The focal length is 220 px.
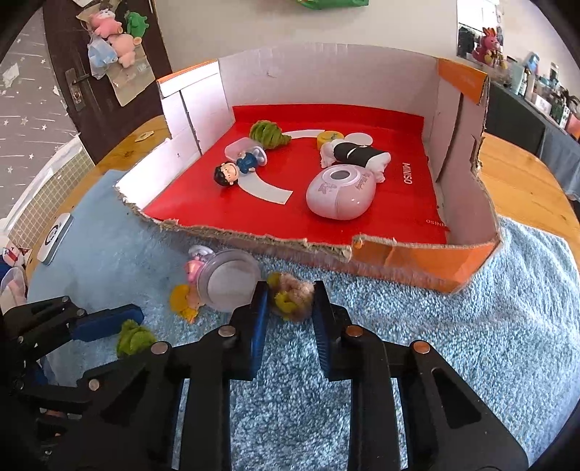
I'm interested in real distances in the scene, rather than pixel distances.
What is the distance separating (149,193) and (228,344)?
19.0 centimetres

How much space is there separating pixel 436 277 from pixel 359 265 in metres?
0.043

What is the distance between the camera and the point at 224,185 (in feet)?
0.613

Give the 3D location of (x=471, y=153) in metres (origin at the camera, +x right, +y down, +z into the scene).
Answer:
(0.123, -0.053, 0.106)

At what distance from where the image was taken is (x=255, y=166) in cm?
20.1

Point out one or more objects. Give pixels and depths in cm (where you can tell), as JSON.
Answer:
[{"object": "blue towel", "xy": [471, 344]}, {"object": "cardboard box", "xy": [416, 261], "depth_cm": 8.2}]

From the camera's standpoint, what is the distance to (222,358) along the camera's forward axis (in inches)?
2.48

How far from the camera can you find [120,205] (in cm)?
22.0

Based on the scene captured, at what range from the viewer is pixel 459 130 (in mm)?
124

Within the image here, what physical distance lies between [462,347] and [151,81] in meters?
1.684

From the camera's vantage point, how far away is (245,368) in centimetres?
6.3

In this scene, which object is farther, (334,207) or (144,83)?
(144,83)

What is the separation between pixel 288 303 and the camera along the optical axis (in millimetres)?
106

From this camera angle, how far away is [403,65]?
0.165 meters

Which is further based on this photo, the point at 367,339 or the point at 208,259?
the point at 208,259

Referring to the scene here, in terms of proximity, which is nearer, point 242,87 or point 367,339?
point 367,339

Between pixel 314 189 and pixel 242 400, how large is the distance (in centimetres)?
13.6

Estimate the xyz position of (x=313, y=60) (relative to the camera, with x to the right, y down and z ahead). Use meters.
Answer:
(0.029, -0.197, 0.202)
